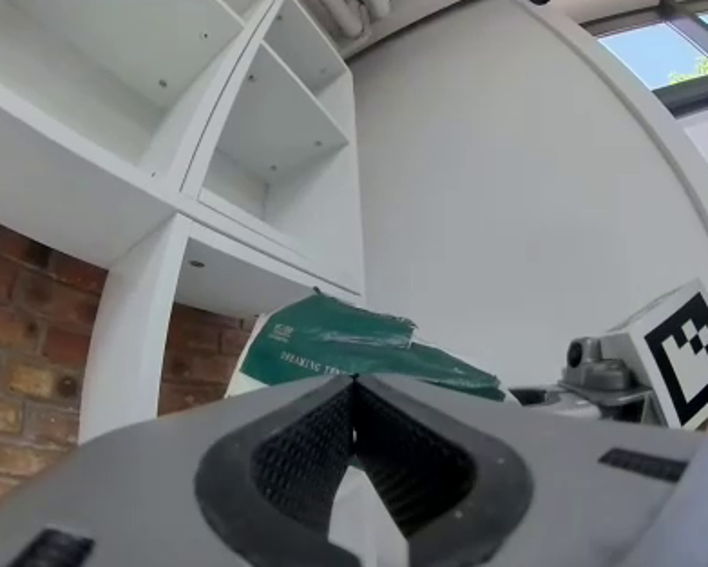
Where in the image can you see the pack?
[346, 348]

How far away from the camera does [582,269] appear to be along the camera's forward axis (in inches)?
21.36

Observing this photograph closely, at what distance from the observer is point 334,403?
9.8 centimetres

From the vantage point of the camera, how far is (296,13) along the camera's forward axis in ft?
1.535

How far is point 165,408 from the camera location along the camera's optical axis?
16.50 inches

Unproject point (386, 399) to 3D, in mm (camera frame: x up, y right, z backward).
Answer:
(-40, 11, -93)

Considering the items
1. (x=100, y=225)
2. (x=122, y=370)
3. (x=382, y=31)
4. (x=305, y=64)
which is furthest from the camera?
(x=382, y=31)

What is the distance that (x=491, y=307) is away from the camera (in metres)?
0.645

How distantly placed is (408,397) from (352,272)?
351mm

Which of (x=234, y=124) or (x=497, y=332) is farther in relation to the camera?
(x=497, y=332)

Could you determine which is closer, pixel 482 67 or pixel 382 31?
pixel 482 67

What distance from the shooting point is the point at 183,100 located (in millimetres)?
309

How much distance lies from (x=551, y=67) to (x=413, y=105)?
560 millimetres

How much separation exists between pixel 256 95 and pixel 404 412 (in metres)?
0.532

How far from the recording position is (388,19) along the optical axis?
105.7 centimetres

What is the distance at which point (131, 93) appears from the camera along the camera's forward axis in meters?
0.347

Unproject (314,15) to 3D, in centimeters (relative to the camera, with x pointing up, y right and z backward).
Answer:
(126.5, -19.5, -91.6)

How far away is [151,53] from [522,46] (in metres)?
1.271
